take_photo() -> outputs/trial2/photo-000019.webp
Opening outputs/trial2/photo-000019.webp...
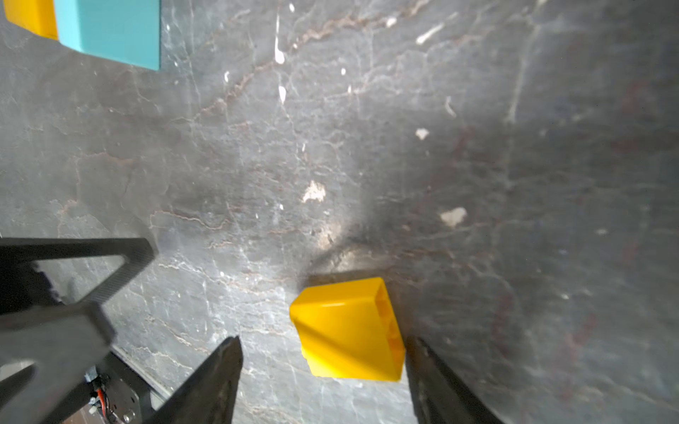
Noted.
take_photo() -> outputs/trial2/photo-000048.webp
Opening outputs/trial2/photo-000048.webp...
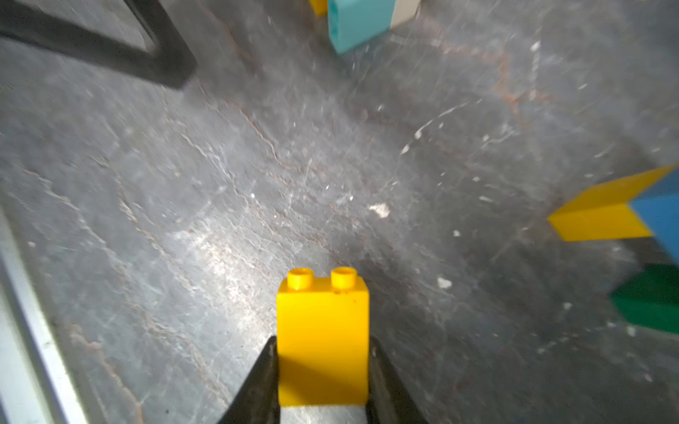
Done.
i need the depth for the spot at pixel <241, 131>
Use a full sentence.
In this image, the depth of the spot at pixel <241, 131> is roughly 152 millimeters.

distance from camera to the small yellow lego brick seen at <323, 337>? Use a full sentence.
The small yellow lego brick seen at <323, 337> lies at roughly 81 millimeters from the camera.

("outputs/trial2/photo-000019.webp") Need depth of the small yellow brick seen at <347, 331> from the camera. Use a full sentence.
The distance from the camera to the small yellow brick seen at <347, 331> is 90 millimeters.

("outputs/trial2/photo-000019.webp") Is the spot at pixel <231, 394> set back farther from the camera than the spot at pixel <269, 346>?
no

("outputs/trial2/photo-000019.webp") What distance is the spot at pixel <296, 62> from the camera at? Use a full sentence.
Looking through the camera, the spot at pixel <296, 62> is about 89 millimeters away.

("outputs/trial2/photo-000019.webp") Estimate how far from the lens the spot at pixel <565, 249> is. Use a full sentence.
From the look of it, the spot at pixel <565, 249> is 68 millimeters from the camera.

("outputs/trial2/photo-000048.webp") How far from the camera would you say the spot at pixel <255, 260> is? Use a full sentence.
The spot at pixel <255, 260> lies at roughly 139 millimeters from the camera.

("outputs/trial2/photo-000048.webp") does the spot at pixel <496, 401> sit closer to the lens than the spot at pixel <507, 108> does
yes

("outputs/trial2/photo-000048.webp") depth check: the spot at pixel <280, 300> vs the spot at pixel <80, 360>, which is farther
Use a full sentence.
Checking the spot at pixel <280, 300> against the spot at pixel <80, 360>, the farther from the camera turns out to be the spot at pixel <80, 360>.

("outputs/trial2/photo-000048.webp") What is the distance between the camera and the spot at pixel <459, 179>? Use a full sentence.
Measured from the camera, the spot at pixel <459, 179> is 140 millimeters away.

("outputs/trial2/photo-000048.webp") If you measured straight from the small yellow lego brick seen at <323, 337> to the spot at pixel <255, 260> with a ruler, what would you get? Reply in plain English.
Straight-line distance, the small yellow lego brick seen at <323, 337> to the spot at pixel <255, 260>: 72 millimeters.

